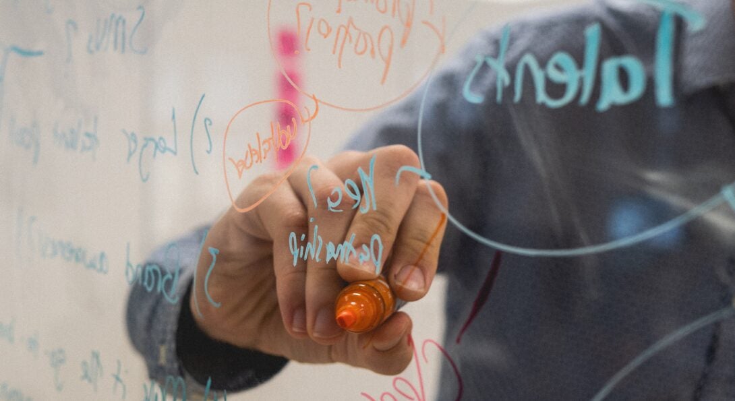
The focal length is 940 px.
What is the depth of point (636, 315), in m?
0.32
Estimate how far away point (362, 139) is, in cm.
38.5
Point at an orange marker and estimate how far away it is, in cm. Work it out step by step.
Location: (365, 304)
Opposite edges: (336, 319), (392, 292)
Size in pixels = √((392 - 336)² + (319 - 292)²) = 62 px
True size ≈ 2.4 cm
Distance from the camera = focal length · true size / size in pixels = 940 · 2.4 / 62 = 36.4 cm
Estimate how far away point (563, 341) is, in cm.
34.0
